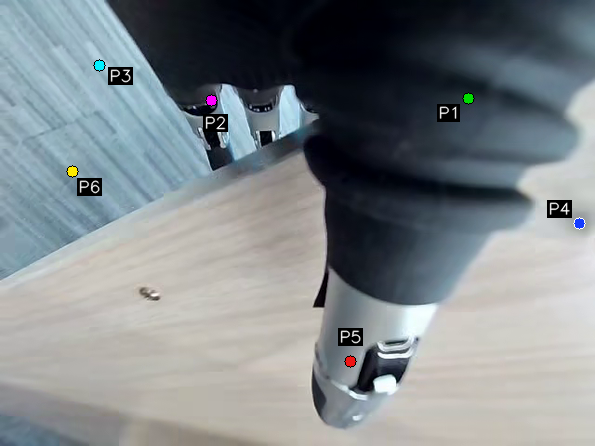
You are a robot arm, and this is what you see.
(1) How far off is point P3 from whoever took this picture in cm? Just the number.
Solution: 79.4
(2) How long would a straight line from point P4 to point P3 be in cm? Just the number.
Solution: 107.7
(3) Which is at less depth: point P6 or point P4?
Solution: point P4
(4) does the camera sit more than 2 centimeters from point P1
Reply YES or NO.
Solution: YES.
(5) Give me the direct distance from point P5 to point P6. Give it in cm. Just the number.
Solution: 87.8
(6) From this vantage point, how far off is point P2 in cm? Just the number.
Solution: 12.6
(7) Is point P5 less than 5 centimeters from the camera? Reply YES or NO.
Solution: NO.
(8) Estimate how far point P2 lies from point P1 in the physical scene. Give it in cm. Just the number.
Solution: 11.3
